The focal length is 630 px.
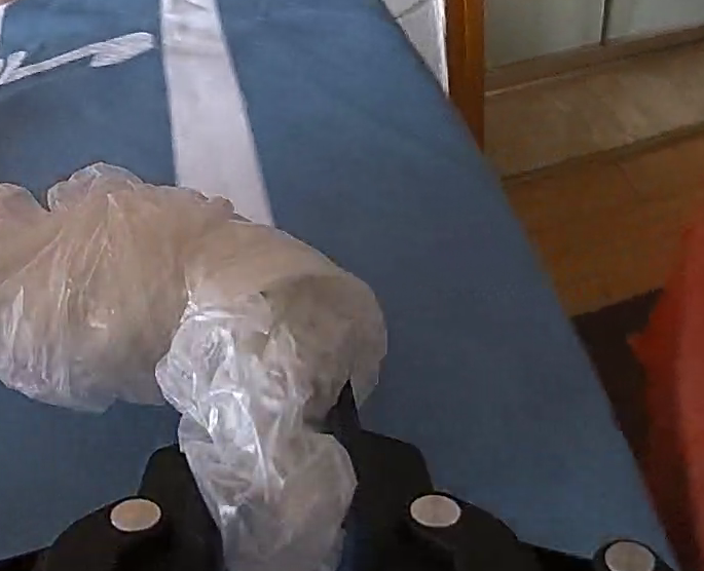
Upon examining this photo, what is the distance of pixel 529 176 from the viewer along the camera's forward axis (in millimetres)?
1213

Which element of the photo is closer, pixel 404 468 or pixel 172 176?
pixel 404 468

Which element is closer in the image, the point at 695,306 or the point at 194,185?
the point at 695,306

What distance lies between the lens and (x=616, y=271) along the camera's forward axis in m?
1.057

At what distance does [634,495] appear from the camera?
12.8cm

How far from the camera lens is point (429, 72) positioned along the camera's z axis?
23.0 cm

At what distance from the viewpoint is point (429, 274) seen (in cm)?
17.2

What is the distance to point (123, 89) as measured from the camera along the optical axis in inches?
9.75

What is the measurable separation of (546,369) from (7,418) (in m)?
0.144

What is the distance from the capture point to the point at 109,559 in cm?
6.6

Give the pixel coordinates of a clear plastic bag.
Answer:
[134,286]

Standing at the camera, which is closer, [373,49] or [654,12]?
[373,49]

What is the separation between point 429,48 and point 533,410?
84.9cm

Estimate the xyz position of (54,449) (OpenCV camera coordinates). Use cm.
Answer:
(-7.7, 4.4, 15.0)

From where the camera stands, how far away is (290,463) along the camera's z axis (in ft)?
0.272

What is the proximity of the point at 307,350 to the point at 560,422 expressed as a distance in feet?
0.250

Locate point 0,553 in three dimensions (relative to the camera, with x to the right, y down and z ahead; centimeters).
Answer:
(-8.6, 7.0, 13.2)

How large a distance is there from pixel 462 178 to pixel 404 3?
737 millimetres
